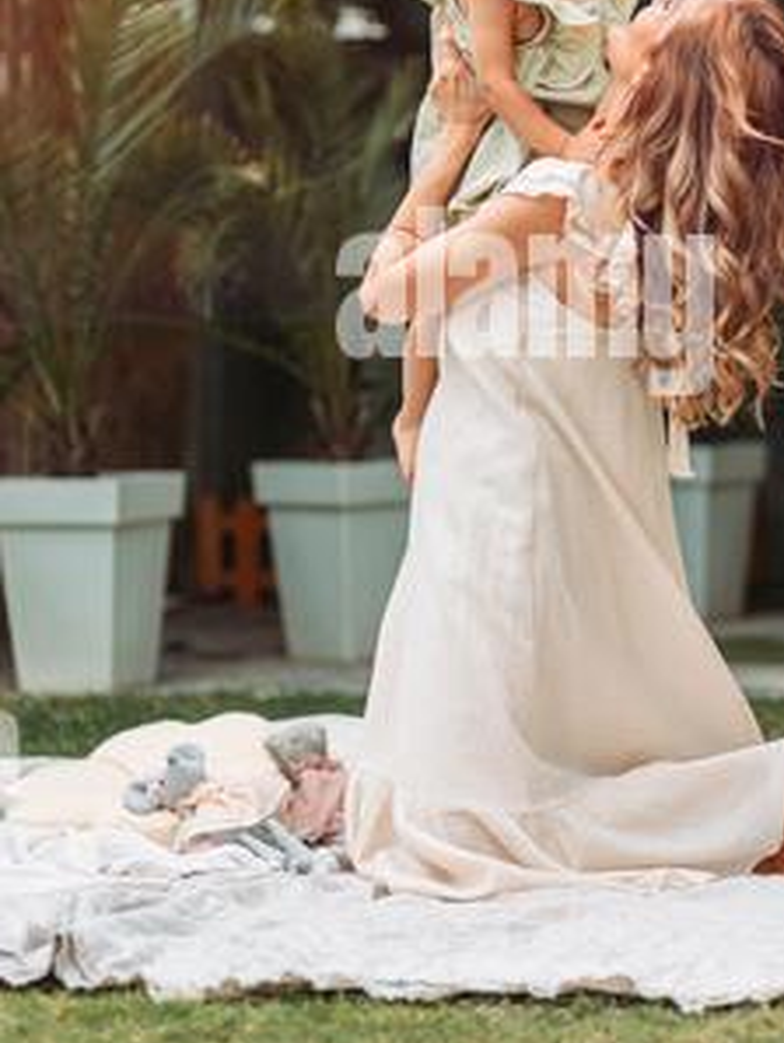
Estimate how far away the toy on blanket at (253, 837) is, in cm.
450.8
